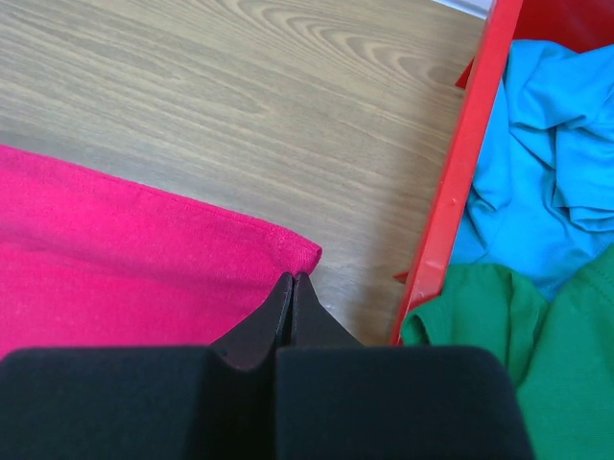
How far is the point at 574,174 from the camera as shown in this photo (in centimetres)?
23.6

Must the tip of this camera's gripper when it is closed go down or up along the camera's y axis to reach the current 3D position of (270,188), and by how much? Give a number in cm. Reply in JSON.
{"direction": "up", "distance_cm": 4.9}

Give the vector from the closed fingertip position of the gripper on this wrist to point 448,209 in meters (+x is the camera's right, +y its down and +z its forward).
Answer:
(0.072, -0.030, 0.029)

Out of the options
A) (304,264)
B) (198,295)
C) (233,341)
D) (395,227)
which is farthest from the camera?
(395,227)

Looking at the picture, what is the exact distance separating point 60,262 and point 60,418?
23.4 centimetres

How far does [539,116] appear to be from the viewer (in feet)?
0.808

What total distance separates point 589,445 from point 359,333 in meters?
0.123

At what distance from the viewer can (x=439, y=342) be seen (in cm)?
15.0

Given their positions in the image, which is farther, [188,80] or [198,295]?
[188,80]

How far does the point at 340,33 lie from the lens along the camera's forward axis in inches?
11.08

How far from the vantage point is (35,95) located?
0.863 ft

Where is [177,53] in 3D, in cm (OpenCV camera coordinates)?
(-9.7, -13.1, 27.3)

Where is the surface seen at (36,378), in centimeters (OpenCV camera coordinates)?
(-2.4, 1.3, 3.2)

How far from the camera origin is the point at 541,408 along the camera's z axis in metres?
0.167

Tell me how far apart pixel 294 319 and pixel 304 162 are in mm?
179

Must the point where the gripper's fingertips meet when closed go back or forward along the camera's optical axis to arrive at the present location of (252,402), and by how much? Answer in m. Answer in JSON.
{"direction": "back", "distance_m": 0.099}

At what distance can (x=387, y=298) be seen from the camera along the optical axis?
9.69 inches

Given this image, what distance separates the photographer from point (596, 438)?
16.3cm

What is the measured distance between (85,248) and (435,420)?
0.763 feet

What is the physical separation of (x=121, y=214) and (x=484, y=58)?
213 mm

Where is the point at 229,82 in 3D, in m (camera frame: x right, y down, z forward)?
(-0.058, -0.108, 0.270)

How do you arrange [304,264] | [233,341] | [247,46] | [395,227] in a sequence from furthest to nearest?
[247,46], [395,227], [304,264], [233,341]

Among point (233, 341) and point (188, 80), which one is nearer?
point (233, 341)

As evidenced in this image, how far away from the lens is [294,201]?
0.840 feet

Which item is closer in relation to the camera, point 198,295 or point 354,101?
point 198,295

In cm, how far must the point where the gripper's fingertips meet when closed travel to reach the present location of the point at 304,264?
1.4
